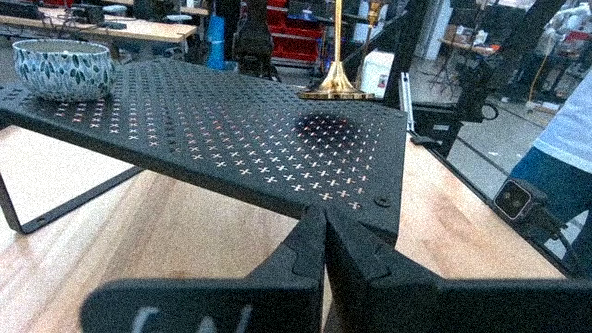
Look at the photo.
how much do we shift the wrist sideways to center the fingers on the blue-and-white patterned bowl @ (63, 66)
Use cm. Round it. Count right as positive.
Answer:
-17
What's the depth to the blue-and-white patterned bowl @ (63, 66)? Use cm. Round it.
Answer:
21
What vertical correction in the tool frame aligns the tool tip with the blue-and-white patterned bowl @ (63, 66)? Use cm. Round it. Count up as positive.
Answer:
+5
